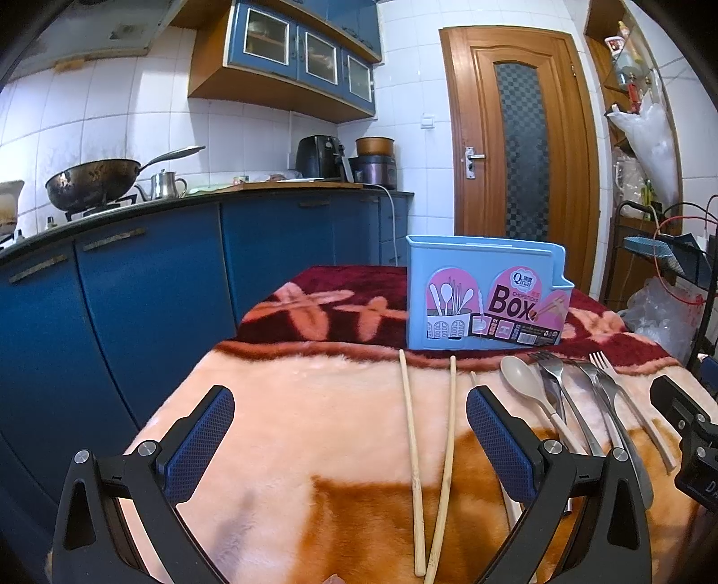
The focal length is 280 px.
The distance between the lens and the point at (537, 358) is 21.6 centimetres.
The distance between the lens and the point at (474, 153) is 119.7 centimetres.
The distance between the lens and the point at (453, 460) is 14.0 centimetres.
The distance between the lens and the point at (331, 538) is 9.9 centimetres.
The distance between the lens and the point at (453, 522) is 10.2 centimetres.
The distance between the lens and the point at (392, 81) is 131.0 centimetres.
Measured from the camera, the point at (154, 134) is 72.2 centimetres away.
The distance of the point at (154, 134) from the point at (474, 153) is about 151.0 centimetres.
